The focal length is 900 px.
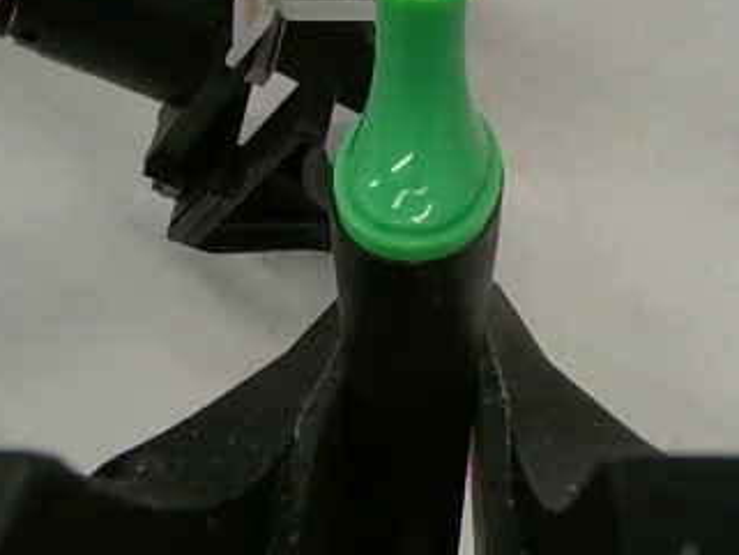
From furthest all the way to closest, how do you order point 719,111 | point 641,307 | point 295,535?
point 719,111 → point 641,307 → point 295,535

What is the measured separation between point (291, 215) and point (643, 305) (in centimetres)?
13.5

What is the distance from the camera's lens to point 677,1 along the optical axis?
380 mm

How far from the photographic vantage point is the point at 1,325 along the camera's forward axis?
44.1cm

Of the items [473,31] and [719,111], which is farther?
[473,31]

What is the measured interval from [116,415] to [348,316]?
31.9 centimetres

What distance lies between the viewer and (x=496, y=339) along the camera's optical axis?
0.373ft

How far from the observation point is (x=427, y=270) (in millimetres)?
87

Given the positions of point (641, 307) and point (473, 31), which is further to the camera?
point (473, 31)

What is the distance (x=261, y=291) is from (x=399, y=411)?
0.971 ft

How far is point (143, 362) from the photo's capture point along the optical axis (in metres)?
0.402

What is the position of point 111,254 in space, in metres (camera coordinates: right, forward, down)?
(-0.119, 0.436, -0.012)

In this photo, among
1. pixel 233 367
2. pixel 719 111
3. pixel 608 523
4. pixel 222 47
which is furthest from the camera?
pixel 233 367

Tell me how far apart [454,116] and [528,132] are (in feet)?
1.001

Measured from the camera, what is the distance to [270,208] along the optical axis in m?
0.334

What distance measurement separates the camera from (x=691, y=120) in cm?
35.3

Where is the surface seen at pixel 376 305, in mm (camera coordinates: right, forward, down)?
(1, 92, 3)

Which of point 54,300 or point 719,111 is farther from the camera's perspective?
point 54,300

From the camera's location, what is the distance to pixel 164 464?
78mm

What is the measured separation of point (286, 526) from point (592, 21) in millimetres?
365

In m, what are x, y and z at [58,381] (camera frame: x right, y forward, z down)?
(-0.135, 0.414, 0.044)

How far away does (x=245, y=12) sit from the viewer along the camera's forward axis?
0.825ft

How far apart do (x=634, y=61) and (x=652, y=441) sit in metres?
0.165
